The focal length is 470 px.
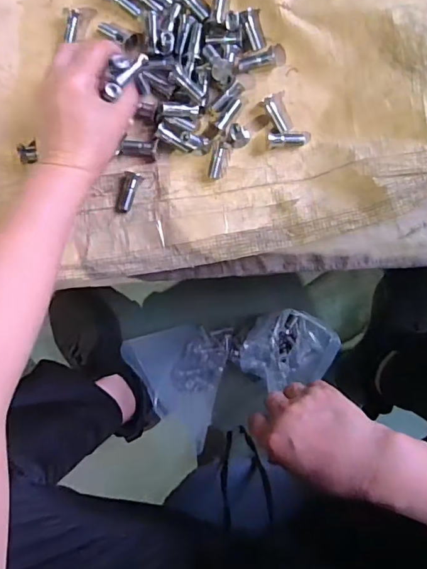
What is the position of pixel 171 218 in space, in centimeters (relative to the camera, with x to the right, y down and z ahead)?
(-3.7, -6.2, 42.7)

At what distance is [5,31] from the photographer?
428mm

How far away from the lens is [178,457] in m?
0.740

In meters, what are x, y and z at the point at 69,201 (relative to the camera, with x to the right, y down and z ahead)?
(-0.111, -0.066, 0.369)

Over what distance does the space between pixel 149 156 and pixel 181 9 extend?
145 millimetres

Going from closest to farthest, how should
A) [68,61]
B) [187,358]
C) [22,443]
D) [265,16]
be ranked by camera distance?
[68,61], [265,16], [22,443], [187,358]

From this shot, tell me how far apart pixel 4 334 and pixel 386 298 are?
20.99 inches

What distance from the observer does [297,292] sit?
73.3cm

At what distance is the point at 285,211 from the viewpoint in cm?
41.5

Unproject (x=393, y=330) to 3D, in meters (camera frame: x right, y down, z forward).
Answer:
(0.262, 0.064, 0.667)

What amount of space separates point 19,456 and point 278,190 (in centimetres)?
33.8

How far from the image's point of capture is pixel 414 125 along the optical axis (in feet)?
1.241

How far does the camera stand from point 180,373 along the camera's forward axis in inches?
28.80

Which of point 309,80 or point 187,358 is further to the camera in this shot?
point 187,358

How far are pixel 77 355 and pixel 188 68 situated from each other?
44.2 cm

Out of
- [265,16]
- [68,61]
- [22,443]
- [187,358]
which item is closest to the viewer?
[68,61]

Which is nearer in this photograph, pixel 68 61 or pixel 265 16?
pixel 68 61

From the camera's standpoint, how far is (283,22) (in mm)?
408

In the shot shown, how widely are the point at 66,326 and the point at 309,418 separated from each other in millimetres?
453

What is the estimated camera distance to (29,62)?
43.9 centimetres

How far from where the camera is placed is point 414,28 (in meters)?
0.377
